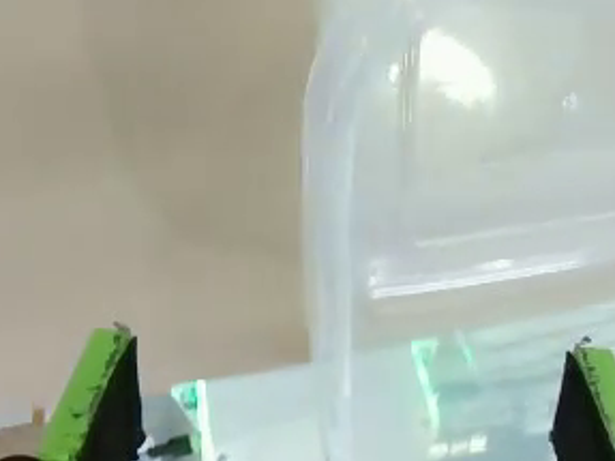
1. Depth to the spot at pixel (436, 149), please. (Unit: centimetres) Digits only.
26.8
